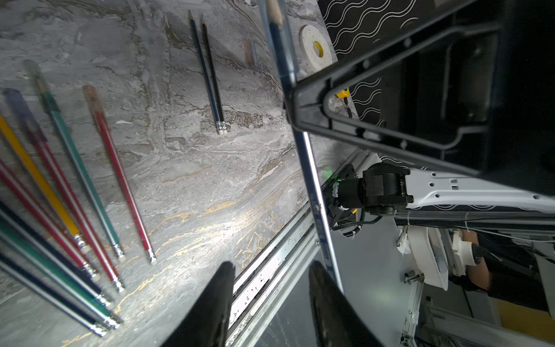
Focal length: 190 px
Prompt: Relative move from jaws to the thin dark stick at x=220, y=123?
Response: Estimate: 8.0 cm to the left, 0.6 cm up and 22.9 cm forward.

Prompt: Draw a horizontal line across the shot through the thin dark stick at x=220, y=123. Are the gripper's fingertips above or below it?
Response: The gripper's fingertips appear below the thin dark stick at x=220, y=123 in the shot.

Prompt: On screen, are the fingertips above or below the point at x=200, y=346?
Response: The fingertips appear above the point at x=200, y=346 in the photo.

